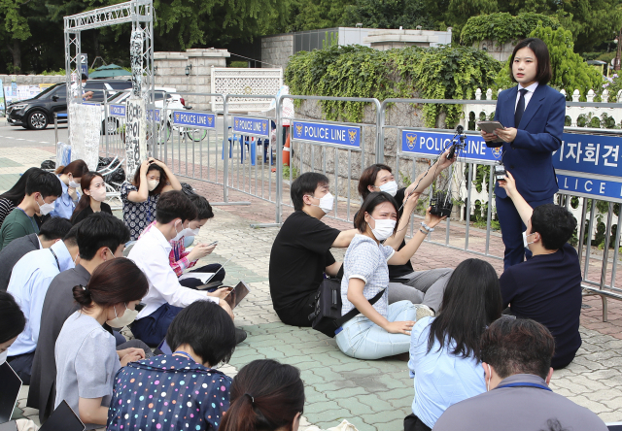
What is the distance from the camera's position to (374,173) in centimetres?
520

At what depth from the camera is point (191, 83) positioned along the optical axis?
2888 centimetres

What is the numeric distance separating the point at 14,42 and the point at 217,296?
37565 millimetres

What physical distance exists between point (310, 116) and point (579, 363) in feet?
25.4

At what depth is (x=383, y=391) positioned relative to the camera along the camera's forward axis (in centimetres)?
392

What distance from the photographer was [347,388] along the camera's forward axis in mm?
3951

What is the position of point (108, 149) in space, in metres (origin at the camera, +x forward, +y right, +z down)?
(13.65, -4.39, -1.44)

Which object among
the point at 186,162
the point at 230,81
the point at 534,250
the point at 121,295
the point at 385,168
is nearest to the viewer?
the point at 121,295

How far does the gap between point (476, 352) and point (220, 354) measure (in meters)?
1.16

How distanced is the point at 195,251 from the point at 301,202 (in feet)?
3.06

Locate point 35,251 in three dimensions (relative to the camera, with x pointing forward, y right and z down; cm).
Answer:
(401, -176, 23)

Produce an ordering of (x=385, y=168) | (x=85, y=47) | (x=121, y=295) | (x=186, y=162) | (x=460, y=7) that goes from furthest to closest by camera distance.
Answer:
(x=85, y=47) → (x=460, y=7) → (x=186, y=162) → (x=385, y=168) → (x=121, y=295)

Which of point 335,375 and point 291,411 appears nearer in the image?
point 291,411

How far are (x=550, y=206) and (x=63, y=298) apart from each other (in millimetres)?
2942

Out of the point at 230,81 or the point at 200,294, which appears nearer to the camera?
the point at 200,294

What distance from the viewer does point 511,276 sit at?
13.0ft

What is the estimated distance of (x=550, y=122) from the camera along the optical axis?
4.55 metres

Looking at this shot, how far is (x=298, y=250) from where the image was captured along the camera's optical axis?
15.7ft

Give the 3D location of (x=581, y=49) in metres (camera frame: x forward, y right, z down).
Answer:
(38.00, 16.34, -10.00)

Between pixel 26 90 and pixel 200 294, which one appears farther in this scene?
pixel 26 90

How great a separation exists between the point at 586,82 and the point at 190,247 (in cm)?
549

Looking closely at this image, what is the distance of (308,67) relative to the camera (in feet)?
36.0

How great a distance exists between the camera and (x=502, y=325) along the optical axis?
2.14 metres
